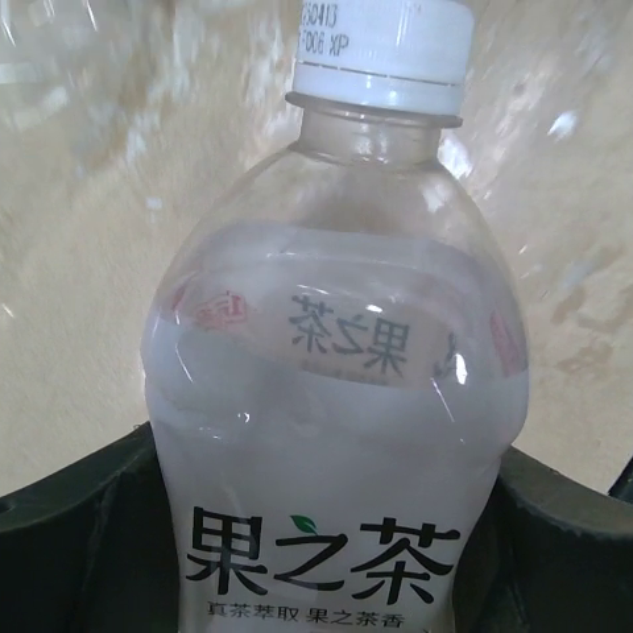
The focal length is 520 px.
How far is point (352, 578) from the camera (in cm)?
9.2
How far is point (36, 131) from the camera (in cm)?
19.1
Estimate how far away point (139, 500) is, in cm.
9.1
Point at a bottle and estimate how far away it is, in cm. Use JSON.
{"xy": [334, 339], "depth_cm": 8.1}
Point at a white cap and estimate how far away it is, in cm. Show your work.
Position in the image: (379, 53)
Edges: (299, 39), (467, 60)
Size in the image = √((467 - 299)² + (60 - 39)²) = 169 px
True size ≈ 2.8 cm
Depth = focal length × true size / size in the image = 520 × 2.8 / 169 = 8.6 cm
